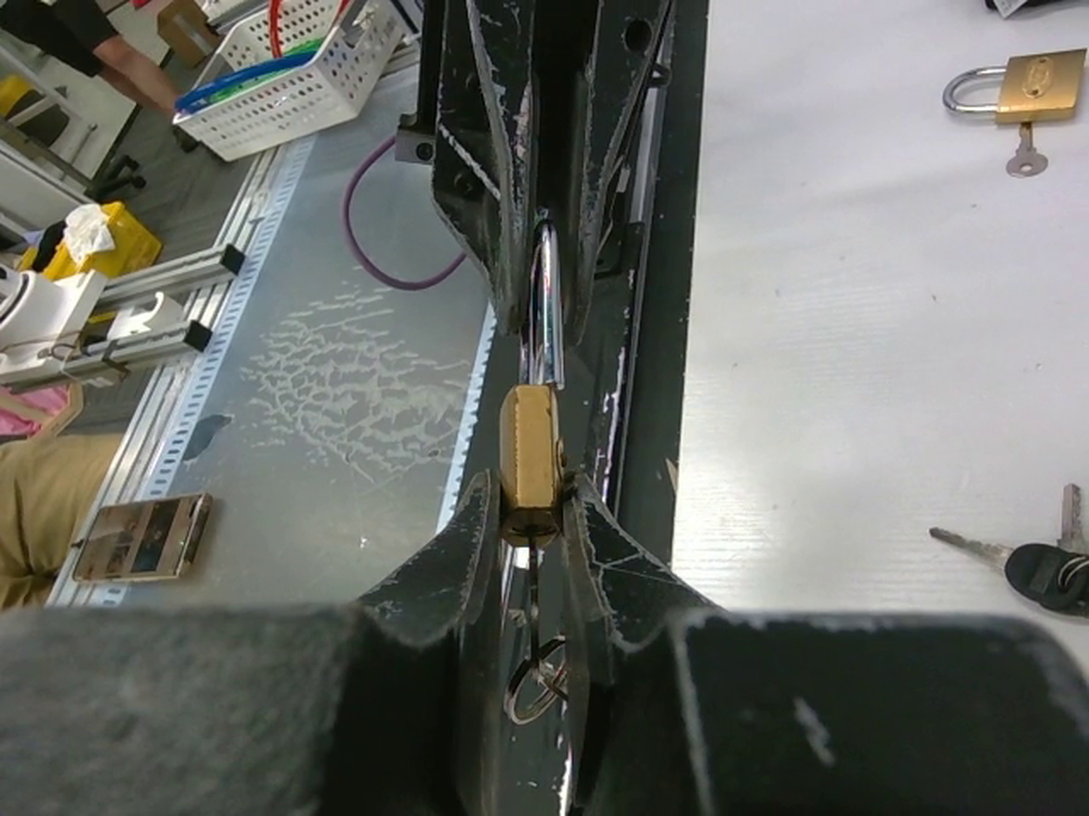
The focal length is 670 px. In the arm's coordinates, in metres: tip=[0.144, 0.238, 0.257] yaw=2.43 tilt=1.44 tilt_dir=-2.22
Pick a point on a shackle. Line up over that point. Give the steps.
Shackle: at (545, 325)
Spot straight below the gripper: (536, 485)
Error right in the image ≈ 0.009 m
Error up in the image ≈ 0.033 m
Image right, in the arm's axes = (cos(yaw), sin(yaw)) = (cos(2.43), sin(2.43)) = (-0.757, 0.653)
Image up, in the arm's axes = (-sin(yaw), cos(yaw)) = (-0.653, -0.757)
Move = error right × image right + error up × image up = 0.009 × (-0.757, 0.653) + 0.033 × (-0.653, -0.757) = (-0.028, -0.019) m
New position = tip + move = (0.144, 0.238) + (-0.028, -0.019) = (0.116, 0.219) m
Length of the move = √((-0.028)² + (-0.019)²) = 0.034 m
Lined up already (within 0.02 m)? 0.034 ≥ 0.02, so no
